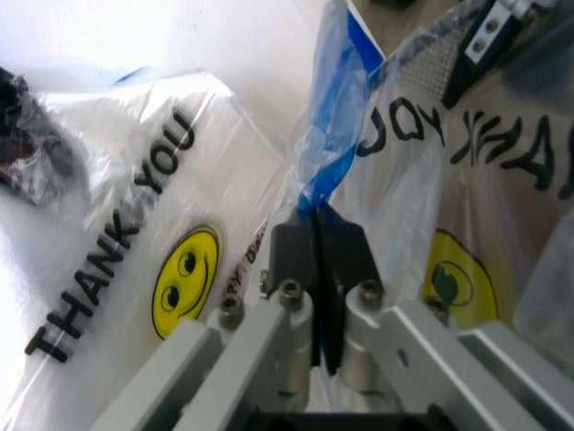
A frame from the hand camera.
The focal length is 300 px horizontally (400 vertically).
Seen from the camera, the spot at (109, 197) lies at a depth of 31.4 centimetres.
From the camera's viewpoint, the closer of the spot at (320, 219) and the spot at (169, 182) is the spot at (320, 219).
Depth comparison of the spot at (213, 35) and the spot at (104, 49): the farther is the spot at (213, 35).
